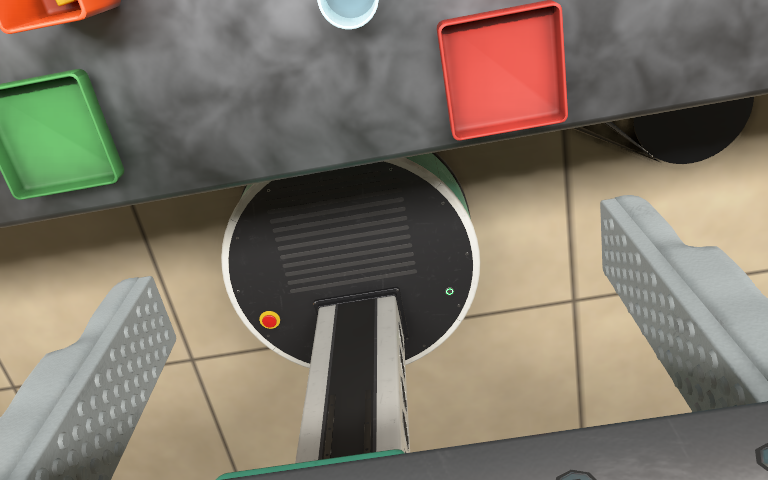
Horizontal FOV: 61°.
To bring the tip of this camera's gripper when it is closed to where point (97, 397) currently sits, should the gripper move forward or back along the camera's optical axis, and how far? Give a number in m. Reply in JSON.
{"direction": "back", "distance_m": 0.036}

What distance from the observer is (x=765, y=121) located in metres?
1.580

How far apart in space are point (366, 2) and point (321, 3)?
0.062m

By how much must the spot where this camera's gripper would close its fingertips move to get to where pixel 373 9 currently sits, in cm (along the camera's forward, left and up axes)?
(43.4, 0.8, 21.9)

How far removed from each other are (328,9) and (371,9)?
0.138ft

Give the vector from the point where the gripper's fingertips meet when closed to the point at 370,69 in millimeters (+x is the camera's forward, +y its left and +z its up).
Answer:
(512, 12, 185)

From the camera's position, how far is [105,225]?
5.558 ft

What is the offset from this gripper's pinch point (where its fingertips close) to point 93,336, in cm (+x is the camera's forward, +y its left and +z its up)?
(-2.4, 6.1, -1.3)

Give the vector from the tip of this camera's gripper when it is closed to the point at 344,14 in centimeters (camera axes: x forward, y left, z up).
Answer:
(48.5, 3.8, 23.2)

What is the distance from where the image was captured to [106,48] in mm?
665

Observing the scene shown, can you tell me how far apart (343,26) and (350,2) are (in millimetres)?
54

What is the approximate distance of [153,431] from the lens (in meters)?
2.011

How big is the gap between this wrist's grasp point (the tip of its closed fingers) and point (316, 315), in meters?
1.356

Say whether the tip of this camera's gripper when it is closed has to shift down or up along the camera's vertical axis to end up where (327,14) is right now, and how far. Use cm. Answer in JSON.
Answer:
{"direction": "up", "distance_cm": 21.8}

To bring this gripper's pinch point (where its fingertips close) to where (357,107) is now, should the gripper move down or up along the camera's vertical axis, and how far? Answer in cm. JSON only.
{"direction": "up", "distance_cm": 14.9}

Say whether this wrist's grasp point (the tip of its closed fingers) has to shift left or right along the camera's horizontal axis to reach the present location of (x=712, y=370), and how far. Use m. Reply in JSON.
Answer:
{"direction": "right", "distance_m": 0.055}

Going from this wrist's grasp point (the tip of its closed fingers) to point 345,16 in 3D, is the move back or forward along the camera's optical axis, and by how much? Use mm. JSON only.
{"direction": "forward", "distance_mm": 486}

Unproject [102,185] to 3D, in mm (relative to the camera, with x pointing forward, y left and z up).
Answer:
(706, 304, 59)

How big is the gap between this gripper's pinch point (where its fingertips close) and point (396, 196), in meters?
1.210

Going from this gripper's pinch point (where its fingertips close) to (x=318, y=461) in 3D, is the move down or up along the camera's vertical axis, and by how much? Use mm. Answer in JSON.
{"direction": "down", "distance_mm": 261}
